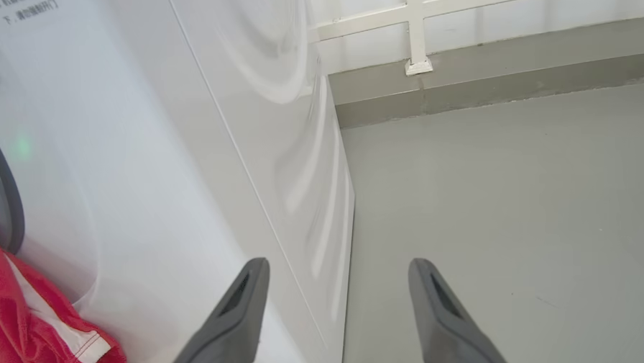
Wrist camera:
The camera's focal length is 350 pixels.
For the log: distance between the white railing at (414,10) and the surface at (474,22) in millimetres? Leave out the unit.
231
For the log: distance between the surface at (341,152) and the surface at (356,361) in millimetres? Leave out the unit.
365
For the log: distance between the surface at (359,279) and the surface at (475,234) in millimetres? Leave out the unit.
215
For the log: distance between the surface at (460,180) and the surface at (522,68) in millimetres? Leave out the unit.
425
